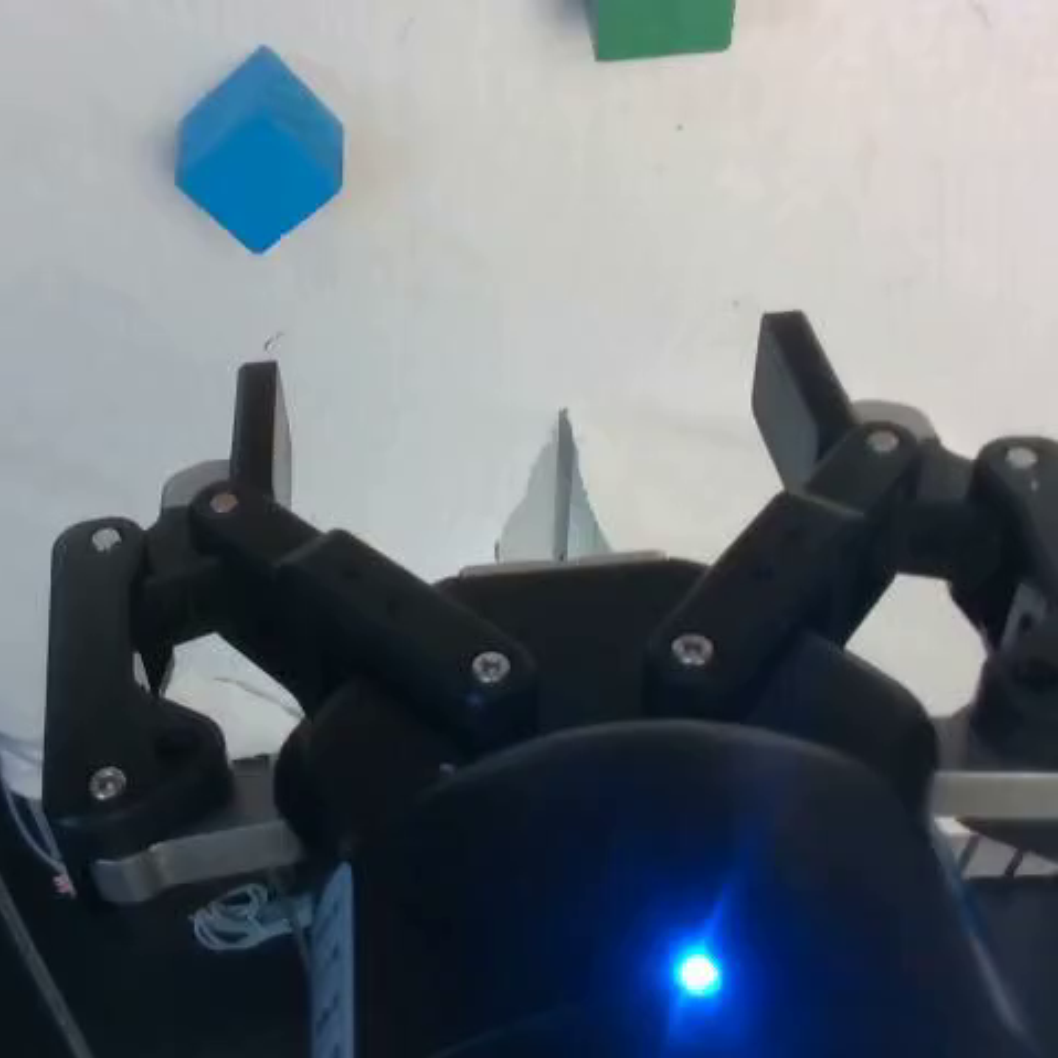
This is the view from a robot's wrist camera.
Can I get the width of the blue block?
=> 6.7 centimeters
